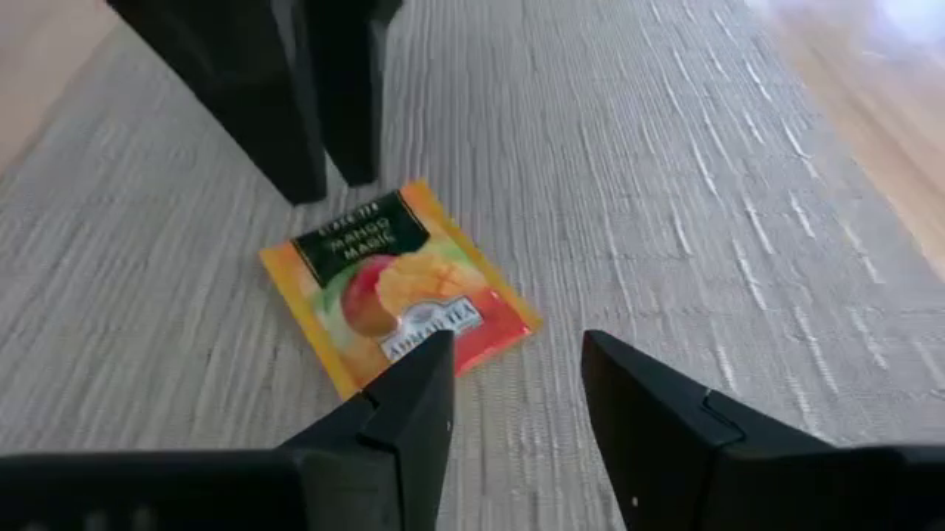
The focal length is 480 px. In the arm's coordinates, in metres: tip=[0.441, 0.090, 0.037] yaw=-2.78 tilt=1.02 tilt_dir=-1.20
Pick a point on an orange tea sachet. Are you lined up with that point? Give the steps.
Orange tea sachet: at (386, 279)
Spot straight below the gripper: (520, 416)
Offset right in the image: about -0.044 m
Offset up in the image: about 0.044 m
Image right, in the arm's axes = (cos(yaw), sin(yaw)) = (cos(-2.78), sin(-2.78)) = (-0.935, -0.354)
Image up, in the arm's axes = (-sin(yaw), cos(yaw)) = (0.354, -0.935)
Move = offset right * image right + offset up * image up = -0.044 * (-0.935, -0.354) + 0.044 * (0.354, -0.935) = (0.057, -0.026) m
New position = tip + move = (0.441, 0.090) + (0.057, -0.026) = (0.498, 0.064) m
Distance to move = sqrt(0.057^2 + (-0.026)^2) = 0.063 m
Lined up (within 0.02 m)? 0.063 >= 0.02, so no
